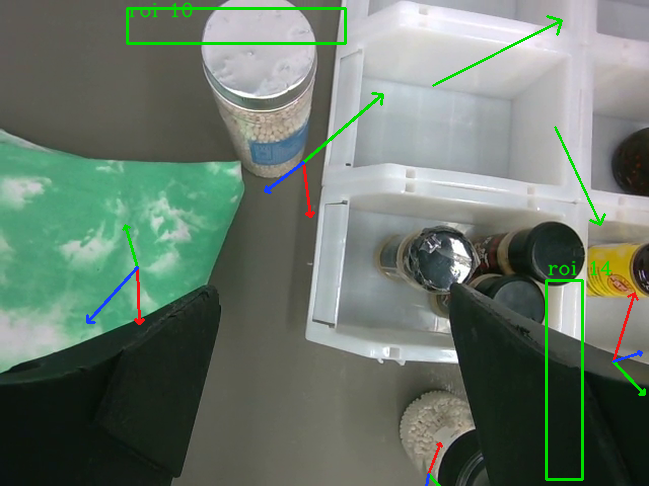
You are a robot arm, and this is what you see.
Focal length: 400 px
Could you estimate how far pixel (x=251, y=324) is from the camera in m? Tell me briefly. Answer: It's 0.325m away.
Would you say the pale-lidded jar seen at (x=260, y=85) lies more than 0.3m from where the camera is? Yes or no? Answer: No.
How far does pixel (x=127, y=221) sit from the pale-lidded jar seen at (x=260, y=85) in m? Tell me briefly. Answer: Around 0.163m, point to point.
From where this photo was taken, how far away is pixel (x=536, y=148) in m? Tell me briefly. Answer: About 0.321m from the camera.
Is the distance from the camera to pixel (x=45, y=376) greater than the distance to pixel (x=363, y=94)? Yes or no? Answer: No.
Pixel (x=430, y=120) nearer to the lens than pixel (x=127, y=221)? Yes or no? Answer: No.
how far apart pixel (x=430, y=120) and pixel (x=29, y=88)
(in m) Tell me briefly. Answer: That's roughly 0.340m.
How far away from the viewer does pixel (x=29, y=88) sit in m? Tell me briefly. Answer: The camera is 0.321m from pixel (x=29, y=88).
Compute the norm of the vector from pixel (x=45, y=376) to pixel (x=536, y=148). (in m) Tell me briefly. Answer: ~0.349m
